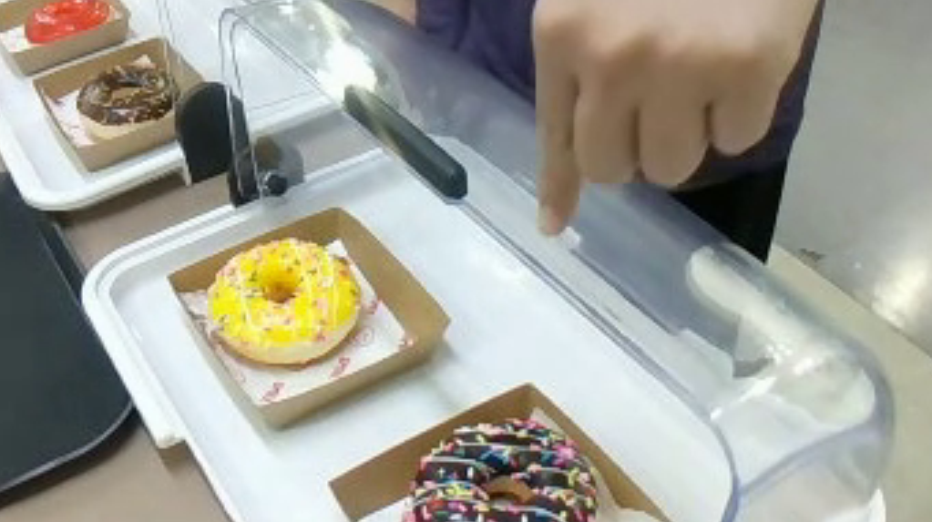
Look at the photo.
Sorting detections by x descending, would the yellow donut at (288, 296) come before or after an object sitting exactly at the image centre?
after
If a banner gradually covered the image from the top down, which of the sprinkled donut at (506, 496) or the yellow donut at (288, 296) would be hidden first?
the yellow donut
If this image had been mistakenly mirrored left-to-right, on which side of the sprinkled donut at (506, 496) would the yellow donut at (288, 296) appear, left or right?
right
